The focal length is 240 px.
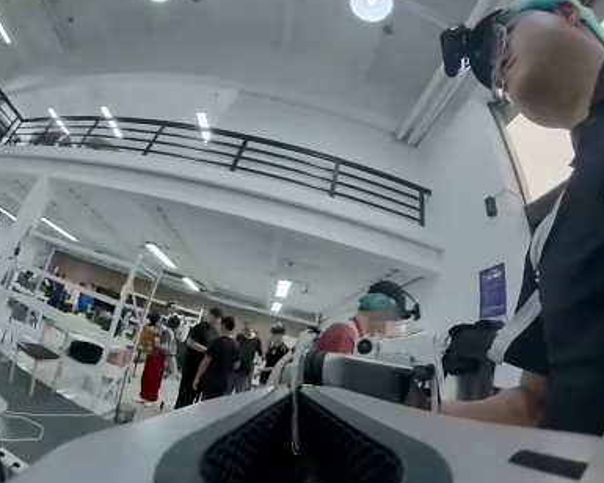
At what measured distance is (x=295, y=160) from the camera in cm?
303.7

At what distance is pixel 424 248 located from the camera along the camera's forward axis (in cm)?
259.9

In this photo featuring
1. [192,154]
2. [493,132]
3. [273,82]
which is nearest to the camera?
[493,132]

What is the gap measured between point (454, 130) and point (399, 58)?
1368 mm

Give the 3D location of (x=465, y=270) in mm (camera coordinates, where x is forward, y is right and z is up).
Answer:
(2125, 1653, -261)

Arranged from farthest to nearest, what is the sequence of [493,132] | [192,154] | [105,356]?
1. [192,154]
2. [493,132]
3. [105,356]

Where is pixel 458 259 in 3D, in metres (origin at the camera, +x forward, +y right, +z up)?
(2.268, 1.671, -0.161)

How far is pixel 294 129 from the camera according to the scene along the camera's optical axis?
348.3 centimetres

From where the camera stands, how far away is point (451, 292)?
7.324 feet

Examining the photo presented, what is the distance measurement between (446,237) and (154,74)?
17.520 ft

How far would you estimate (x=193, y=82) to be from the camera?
3607 millimetres

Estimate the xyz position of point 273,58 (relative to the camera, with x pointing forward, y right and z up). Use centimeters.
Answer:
(335.3, -42.7, 295.4)

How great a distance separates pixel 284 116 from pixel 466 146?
2.638 m

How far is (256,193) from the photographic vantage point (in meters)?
2.477

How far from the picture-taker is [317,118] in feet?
12.073

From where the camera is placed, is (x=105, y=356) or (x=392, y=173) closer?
(x=105, y=356)

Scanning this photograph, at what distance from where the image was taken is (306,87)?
358.7cm

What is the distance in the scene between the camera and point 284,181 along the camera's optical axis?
292.6 centimetres

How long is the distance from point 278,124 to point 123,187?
2.343 m

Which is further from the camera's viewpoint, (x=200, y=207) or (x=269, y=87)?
(x=269, y=87)

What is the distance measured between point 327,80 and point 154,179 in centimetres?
299.0

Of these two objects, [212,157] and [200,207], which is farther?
[212,157]

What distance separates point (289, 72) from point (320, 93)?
0.602 meters
